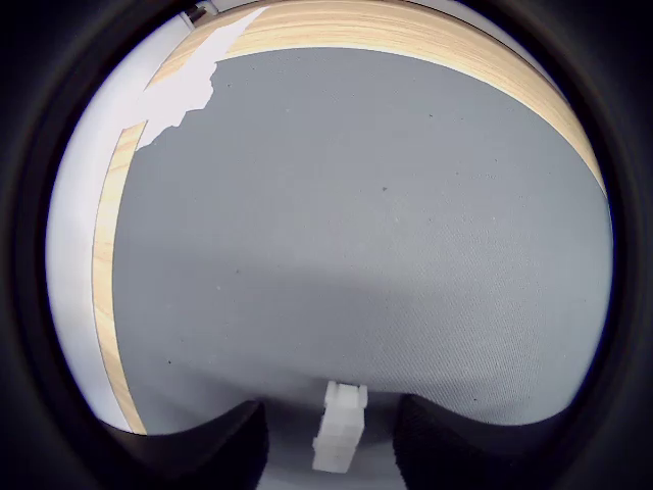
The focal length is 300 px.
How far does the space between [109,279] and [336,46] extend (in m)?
0.15

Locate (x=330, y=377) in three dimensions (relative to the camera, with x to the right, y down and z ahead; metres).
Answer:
(0.000, 0.037, 0.080)

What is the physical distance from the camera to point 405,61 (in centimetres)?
8.2

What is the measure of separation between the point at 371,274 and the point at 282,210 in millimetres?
32

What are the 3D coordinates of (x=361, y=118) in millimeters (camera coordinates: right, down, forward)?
(10, -43, 83)

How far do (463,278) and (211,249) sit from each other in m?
0.08

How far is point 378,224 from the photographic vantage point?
0.265 ft

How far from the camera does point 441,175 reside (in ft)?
0.26

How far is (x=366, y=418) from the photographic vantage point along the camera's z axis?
78mm

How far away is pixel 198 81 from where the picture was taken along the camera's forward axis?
93 millimetres

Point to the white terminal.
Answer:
(341,428)

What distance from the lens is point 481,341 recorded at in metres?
0.07

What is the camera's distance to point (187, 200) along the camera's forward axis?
88 millimetres

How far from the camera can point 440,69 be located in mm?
81
